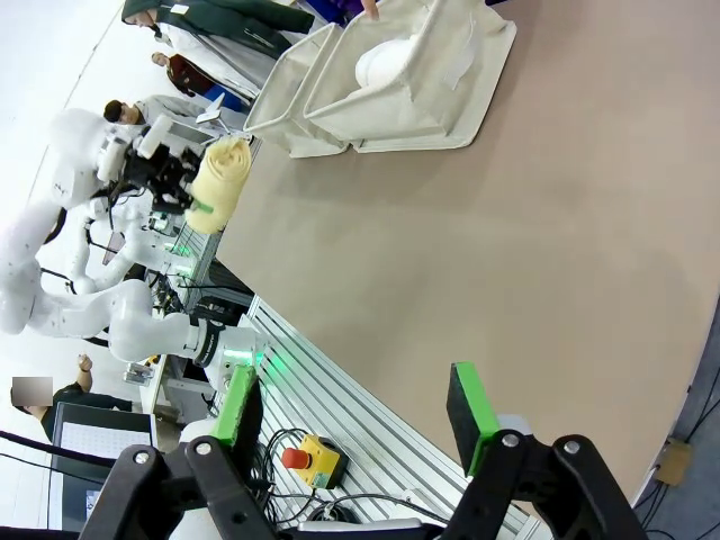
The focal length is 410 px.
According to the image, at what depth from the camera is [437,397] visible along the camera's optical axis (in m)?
0.398

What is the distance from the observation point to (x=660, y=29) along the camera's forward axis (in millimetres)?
289

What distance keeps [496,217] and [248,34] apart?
1751 mm

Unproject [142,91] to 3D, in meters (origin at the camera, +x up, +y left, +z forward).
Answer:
(2.455, 2.881, 4.428)

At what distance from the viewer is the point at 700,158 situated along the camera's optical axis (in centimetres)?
24.8

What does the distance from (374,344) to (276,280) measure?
1.112 ft

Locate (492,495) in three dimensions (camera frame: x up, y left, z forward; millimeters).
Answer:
(-48, -29, 78)

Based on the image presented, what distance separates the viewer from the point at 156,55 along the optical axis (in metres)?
4.137

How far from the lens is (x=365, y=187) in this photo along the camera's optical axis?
0.636 metres

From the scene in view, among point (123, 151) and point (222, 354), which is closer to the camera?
point (123, 151)

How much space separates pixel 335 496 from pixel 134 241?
6.289 ft

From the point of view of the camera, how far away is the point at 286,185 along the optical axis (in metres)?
0.902

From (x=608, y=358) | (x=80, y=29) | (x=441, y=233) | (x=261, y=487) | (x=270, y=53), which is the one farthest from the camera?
(x=80, y=29)

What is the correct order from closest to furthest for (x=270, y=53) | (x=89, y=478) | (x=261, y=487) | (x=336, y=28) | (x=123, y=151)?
(x=123, y=151), (x=336, y=28), (x=261, y=487), (x=89, y=478), (x=270, y=53)

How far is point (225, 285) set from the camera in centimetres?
202.7

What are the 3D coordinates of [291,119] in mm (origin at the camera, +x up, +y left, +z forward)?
(270, 119, 652)

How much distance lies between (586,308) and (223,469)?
31.1 centimetres

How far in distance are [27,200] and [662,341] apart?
18.972 ft

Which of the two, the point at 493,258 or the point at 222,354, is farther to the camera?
the point at 222,354

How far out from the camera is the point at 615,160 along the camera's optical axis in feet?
1.036

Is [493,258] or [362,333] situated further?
[362,333]

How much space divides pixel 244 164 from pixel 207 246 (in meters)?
1.482

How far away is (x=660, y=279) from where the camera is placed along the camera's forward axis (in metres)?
0.260
